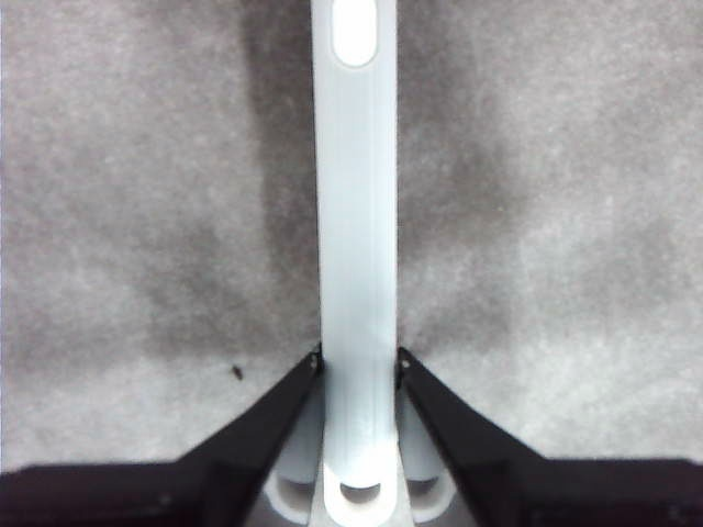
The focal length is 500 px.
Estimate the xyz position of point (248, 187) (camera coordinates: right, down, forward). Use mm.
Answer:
(-29, -20, 130)

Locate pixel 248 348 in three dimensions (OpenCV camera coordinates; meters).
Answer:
(-0.030, 0.023, 0.134)

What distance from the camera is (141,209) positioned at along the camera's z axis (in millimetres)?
129

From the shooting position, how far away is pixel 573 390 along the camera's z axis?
0.458 feet

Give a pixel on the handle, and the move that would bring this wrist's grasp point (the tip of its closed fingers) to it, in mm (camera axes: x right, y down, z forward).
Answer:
(358, 220), offset (-1, -39, -14)

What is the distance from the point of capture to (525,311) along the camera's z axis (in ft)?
0.448

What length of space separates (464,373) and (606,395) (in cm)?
4.1

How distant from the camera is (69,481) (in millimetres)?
55

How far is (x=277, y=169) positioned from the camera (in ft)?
0.426

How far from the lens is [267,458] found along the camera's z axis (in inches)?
3.14

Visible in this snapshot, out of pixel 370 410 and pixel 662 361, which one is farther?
pixel 662 361

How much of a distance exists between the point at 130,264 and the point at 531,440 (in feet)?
0.390

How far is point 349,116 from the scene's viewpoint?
106 mm

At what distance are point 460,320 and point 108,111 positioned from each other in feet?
0.349

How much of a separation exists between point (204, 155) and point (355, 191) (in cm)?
4.6

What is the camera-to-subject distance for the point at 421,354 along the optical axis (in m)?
0.136
